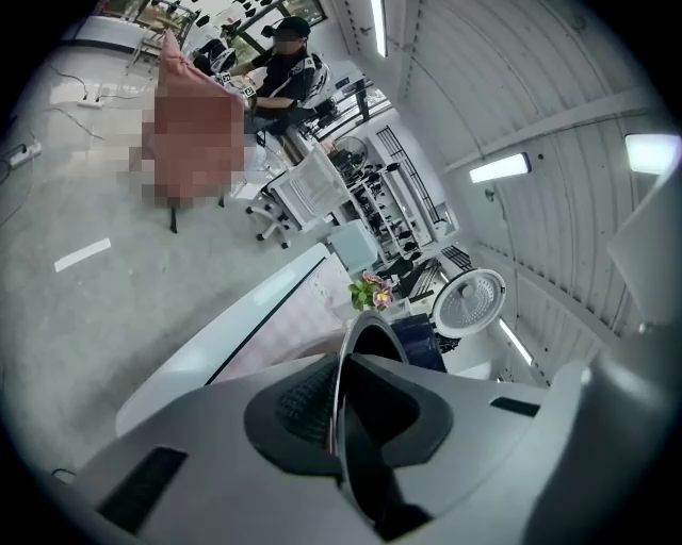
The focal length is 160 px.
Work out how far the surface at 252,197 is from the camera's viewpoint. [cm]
From where the picture was taken, the surface at 252,197 is about 142.7 cm away.
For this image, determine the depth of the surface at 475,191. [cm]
From the lens, the surface at 475,191 is about 233.5 cm away.
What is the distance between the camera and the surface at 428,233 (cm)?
The surface at 428,233 is at a depth of 337.7 cm.
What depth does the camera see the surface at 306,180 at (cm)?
The surface at 306,180 sits 112.2 cm from the camera.
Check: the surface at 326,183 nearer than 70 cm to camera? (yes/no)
no
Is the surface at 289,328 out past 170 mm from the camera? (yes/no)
yes
